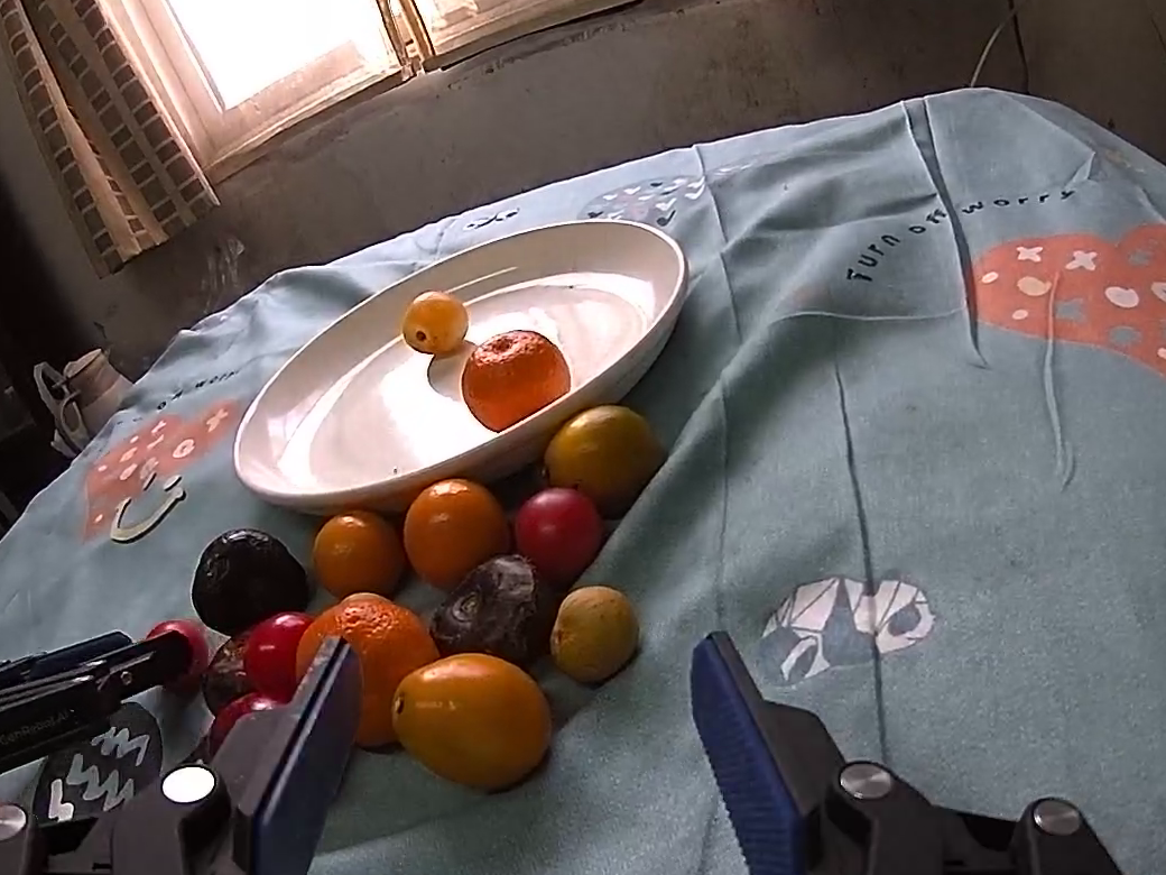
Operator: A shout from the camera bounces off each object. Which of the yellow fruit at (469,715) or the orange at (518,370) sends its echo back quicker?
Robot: The yellow fruit.
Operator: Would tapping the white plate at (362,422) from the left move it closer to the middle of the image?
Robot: Yes.
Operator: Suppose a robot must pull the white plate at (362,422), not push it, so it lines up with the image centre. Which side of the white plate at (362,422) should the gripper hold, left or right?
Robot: Right.
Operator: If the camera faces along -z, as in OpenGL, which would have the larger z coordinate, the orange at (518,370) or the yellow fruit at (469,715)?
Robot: The yellow fruit.
